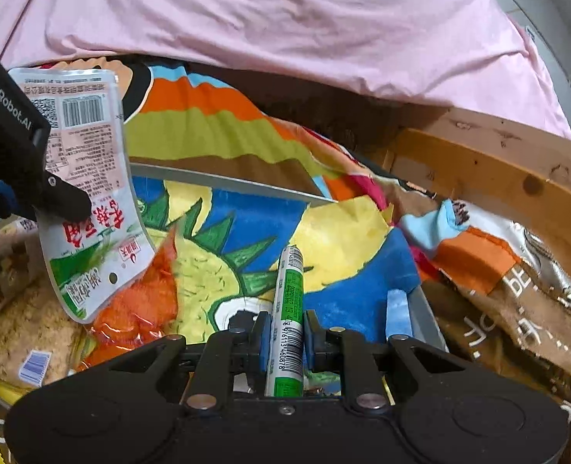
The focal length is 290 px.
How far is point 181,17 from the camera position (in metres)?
0.384

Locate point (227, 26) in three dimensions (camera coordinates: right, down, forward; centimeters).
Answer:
(-9.8, -35.5, 39.7)

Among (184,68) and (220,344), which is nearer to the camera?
(220,344)

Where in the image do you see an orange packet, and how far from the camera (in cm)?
[136, 310], 14.0 cm

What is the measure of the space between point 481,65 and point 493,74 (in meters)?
0.031

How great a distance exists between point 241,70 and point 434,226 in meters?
0.411

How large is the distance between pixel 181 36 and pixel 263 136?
0.262 m

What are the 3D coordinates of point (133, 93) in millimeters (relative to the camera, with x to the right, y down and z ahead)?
(-220, -205, 344)

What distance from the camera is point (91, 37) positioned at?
1.144ft

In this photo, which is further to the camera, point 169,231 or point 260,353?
point 169,231

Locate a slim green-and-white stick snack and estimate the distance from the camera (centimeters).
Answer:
(289, 318), 13.3 centimeters

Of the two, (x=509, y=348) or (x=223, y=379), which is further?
(x=509, y=348)

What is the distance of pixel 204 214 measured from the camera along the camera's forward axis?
279 millimetres

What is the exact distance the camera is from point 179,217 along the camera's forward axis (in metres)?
0.269

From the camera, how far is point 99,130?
152 mm

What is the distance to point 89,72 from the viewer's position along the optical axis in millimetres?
139

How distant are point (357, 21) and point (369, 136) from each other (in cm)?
26.8

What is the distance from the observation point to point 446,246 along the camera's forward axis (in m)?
0.246

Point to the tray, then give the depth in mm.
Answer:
(222, 180), 284 mm

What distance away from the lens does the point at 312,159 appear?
0.378m
